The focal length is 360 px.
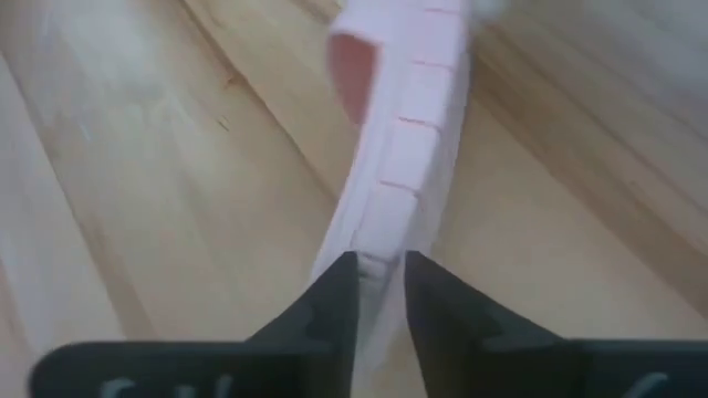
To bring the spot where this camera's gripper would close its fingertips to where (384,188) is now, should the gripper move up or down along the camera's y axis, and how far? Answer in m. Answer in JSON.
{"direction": "up", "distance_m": 0.022}

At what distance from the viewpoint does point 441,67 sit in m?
0.119

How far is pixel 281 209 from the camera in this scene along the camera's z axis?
21.7 centimetres

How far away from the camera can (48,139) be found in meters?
0.245

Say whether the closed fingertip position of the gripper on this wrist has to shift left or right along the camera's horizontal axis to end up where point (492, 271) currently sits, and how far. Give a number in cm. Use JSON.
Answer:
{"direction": "right", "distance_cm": 6.7}

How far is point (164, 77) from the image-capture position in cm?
25.8

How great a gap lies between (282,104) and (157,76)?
0.098m

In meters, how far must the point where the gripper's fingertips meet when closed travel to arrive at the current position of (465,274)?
0.104

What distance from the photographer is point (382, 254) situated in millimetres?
103

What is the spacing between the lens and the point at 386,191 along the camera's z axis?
0.355ft

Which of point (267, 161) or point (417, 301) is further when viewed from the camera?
point (267, 161)

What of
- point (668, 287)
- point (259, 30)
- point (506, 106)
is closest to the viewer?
point (668, 287)

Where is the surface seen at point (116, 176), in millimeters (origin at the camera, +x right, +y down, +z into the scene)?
(-152, -16, 232)

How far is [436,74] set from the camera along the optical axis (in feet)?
0.390

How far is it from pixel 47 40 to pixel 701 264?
1.519 ft

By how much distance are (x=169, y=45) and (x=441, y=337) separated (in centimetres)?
28.8

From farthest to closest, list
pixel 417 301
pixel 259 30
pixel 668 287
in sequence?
pixel 259 30, pixel 668 287, pixel 417 301

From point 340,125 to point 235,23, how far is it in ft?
0.408

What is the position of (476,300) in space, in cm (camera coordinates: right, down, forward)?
(2.6, 2.0, 7.4)

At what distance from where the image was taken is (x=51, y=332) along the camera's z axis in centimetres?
19.8

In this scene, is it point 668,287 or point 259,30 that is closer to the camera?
point 668,287

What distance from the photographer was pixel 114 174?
23.2 centimetres

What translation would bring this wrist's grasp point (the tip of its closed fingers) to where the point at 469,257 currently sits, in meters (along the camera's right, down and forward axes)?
(0.055, 0.013, 0.091)

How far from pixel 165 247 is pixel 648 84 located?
322mm

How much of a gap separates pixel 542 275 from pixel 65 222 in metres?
0.284

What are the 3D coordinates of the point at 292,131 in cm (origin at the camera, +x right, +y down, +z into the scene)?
(-3.8, -4.6, 23.5)

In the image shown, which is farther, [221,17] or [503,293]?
[221,17]
